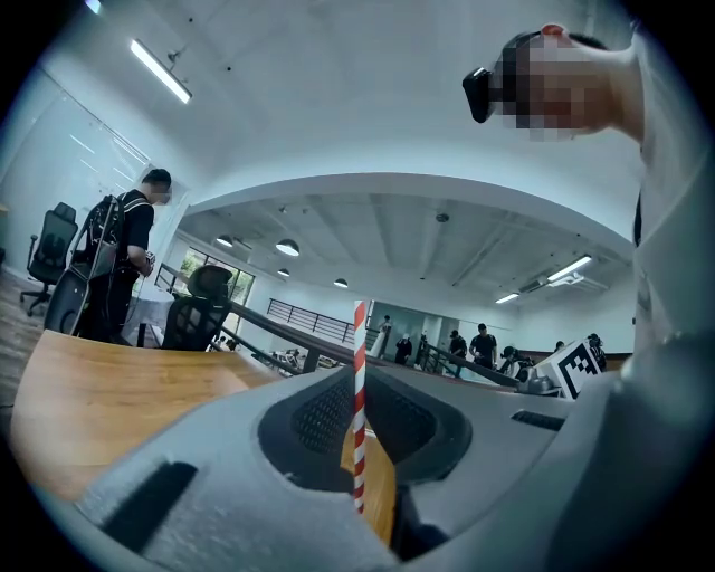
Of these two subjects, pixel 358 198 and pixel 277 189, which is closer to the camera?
pixel 277 189

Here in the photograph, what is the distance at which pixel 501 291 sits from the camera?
5092 millimetres

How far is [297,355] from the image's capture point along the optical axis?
960.5 centimetres

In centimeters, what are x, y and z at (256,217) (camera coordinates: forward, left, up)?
(482.0, 330.0, 223.4)

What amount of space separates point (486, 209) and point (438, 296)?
4087 millimetres

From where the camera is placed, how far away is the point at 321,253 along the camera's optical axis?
6.866 meters

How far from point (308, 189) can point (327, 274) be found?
6160 millimetres

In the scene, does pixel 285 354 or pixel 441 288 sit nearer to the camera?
pixel 441 288

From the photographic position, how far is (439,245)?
13.825 feet

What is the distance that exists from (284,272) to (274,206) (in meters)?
3.277

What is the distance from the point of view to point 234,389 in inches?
19.62

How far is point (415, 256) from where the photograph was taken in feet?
17.051

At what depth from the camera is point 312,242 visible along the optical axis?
6.206 metres

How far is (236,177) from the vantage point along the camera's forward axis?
176.9 cm

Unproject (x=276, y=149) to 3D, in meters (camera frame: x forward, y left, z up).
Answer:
(1.648, 1.010, 1.708)

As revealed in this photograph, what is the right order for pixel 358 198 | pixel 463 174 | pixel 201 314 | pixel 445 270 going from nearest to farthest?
pixel 201 314 → pixel 463 174 → pixel 358 198 → pixel 445 270

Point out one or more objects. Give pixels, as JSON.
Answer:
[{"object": "red-and-white striped straw", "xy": [360, 413]}]

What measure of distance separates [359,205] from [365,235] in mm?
1267
